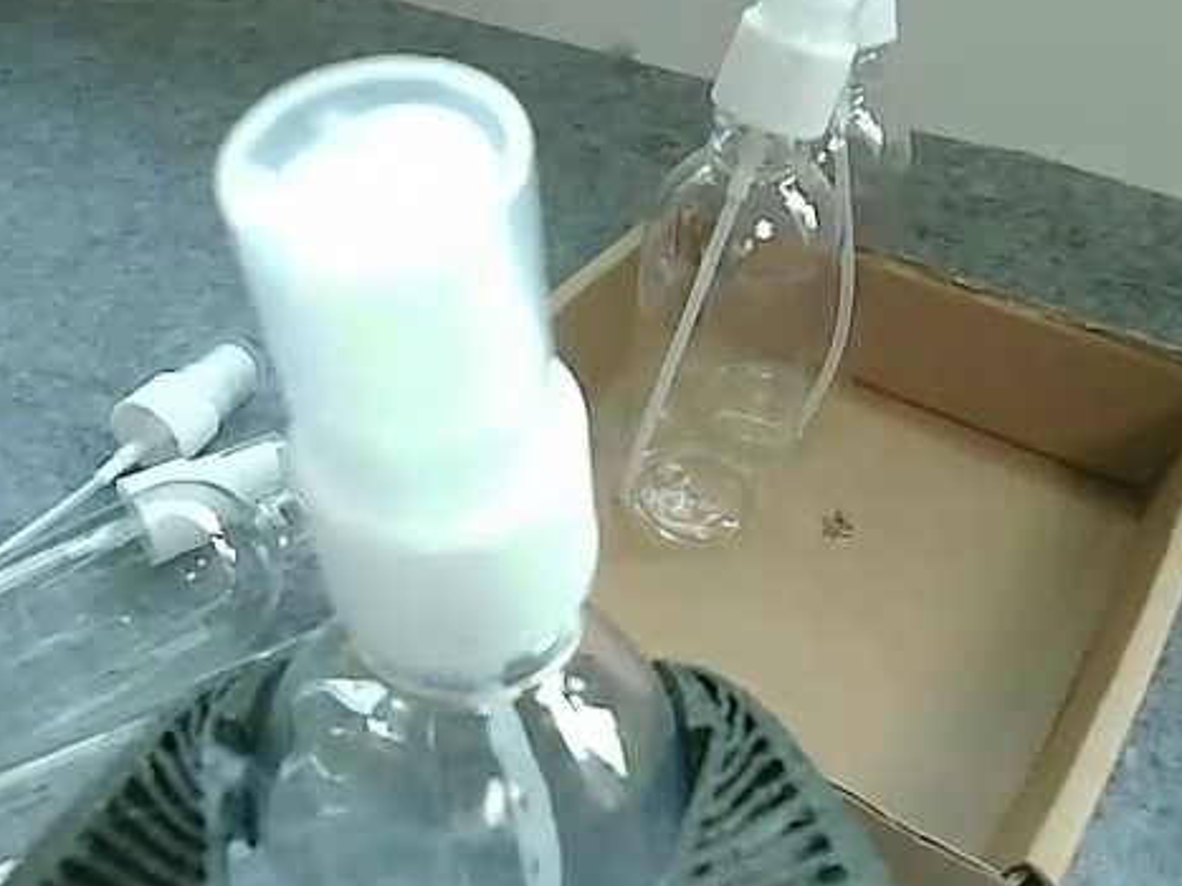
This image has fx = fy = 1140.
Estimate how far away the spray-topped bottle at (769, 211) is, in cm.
24.3
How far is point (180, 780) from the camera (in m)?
0.104
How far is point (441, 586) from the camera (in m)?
0.088
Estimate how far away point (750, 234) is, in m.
0.229
